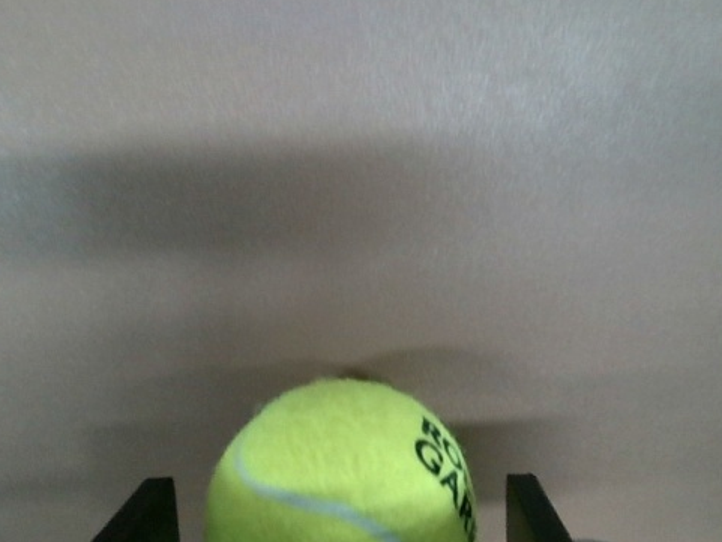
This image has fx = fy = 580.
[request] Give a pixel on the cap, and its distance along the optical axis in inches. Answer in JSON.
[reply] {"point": null, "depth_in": null}
